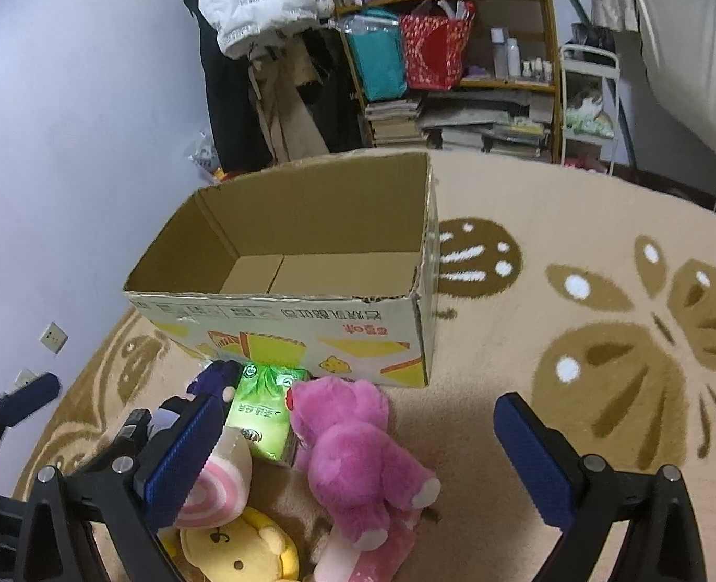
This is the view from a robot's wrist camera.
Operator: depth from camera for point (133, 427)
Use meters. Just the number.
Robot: 0.194
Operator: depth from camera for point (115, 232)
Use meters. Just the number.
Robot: 0.906
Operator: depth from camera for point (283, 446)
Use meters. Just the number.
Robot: 0.199
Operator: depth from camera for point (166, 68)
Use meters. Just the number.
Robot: 0.843
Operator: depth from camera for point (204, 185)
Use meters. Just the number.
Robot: 1.184
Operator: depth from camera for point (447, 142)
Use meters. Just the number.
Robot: 1.024
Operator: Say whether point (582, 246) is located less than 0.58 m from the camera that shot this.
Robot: Yes
